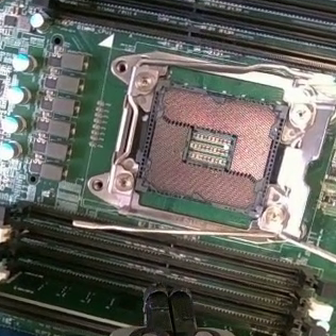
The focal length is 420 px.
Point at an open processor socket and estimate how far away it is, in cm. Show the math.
Pixel: (214, 146)
Edges: (141, 133), (273, 163)
Apparent size = √((273 - 141)² + (163 - 133)²) = 135 px
Real size ≈ 6.1 cm
Depth = focal length × real size / apparent size = 420 × 6.1 / 135 = 19.0 cm
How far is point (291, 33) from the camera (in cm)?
17.8
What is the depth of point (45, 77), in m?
0.196
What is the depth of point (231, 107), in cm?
18.7
